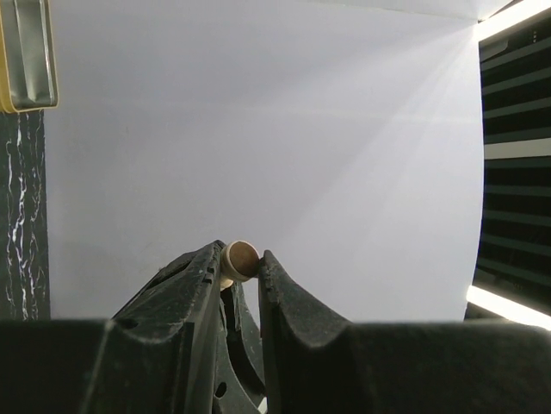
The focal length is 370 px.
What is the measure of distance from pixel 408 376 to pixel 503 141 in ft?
7.385

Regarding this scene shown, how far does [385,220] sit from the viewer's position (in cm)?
90.6

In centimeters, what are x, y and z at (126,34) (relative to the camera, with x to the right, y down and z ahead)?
(-30.7, -35.5, 74.1)

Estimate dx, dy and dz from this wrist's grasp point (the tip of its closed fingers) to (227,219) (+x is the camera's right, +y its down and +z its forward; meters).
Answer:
(-0.092, 0.009, 0.673)

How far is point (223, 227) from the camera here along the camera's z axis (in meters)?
0.821

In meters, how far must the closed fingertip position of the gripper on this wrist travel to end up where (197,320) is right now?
0.069

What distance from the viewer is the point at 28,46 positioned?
1.850 feet

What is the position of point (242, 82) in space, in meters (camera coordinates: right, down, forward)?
(-0.073, -0.269, 0.805)

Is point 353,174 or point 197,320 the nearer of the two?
point 197,320

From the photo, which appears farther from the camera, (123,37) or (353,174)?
(353,174)

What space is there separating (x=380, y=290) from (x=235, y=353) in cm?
77.9

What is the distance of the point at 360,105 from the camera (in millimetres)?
868

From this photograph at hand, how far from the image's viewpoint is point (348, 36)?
0.848m

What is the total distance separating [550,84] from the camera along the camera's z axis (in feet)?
6.377

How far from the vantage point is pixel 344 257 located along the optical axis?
0.891 m

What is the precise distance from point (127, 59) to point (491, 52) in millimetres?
2077

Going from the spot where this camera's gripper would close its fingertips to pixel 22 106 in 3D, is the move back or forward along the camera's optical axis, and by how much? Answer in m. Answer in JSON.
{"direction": "forward", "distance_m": 0.378}

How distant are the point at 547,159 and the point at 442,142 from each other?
1.300 m

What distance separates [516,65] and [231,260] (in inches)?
95.48

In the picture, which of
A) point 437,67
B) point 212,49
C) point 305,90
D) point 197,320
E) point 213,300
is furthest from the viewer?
point 437,67

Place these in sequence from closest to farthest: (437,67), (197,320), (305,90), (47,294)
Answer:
1. (197,320)
2. (47,294)
3. (305,90)
4. (437,67)

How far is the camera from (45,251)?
27.31 inches

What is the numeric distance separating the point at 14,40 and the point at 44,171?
24.3cm

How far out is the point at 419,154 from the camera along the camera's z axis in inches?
35.92

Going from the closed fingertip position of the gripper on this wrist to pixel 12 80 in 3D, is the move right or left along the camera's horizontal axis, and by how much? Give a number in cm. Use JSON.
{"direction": "left", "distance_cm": 39.5}

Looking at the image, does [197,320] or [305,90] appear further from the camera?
[305,90]

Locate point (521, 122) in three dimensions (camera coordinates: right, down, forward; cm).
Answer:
(127.1, -44.0, 203.6)
